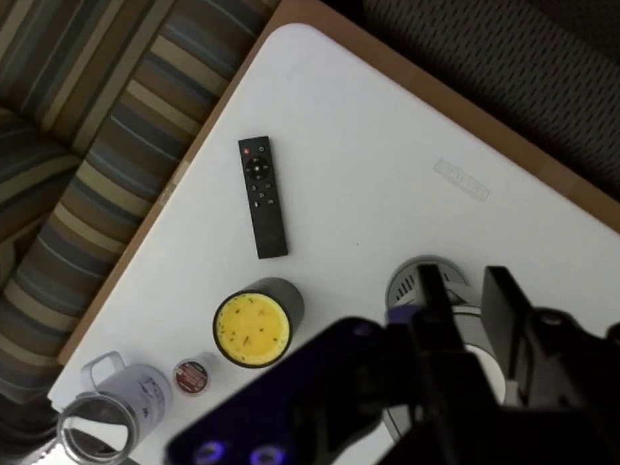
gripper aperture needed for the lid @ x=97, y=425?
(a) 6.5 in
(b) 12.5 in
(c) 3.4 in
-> c
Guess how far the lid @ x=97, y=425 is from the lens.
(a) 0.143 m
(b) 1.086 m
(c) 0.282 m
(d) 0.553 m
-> d
